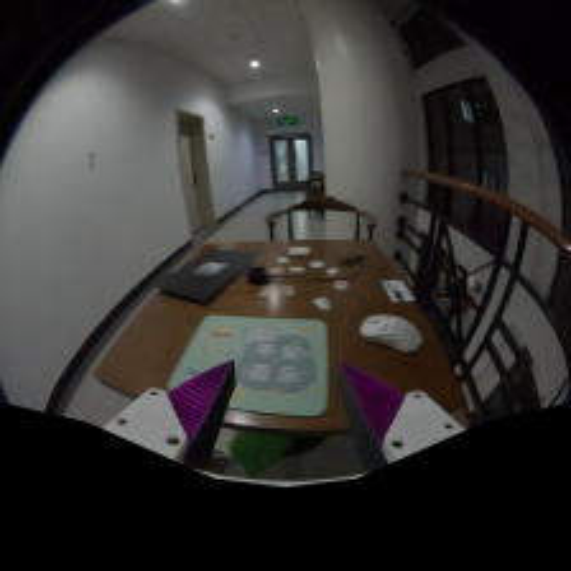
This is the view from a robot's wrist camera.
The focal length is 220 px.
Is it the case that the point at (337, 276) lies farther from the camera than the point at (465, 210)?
No
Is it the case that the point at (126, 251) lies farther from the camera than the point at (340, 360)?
Yes
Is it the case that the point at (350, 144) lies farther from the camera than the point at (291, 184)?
No
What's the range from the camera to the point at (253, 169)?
607 cm
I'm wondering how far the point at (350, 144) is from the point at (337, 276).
132 cm
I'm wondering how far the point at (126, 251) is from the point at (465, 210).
550 cm
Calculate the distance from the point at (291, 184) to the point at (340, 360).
718 cm
